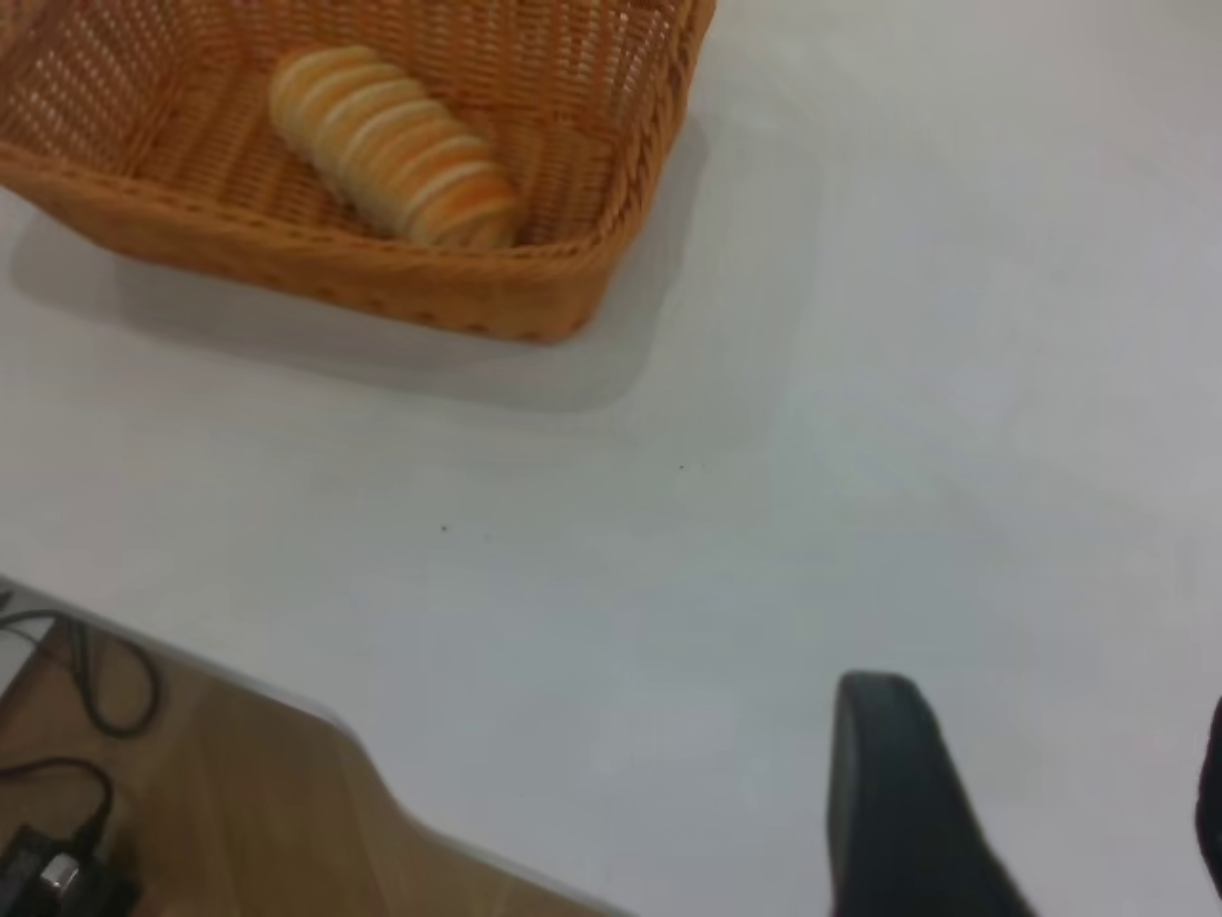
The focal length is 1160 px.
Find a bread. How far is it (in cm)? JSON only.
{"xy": [394, 144], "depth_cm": 50.2}
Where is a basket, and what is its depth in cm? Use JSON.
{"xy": [461, 287], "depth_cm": 45.0}
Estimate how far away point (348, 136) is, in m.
0.511
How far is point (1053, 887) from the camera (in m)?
0.404
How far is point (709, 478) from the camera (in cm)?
48.4
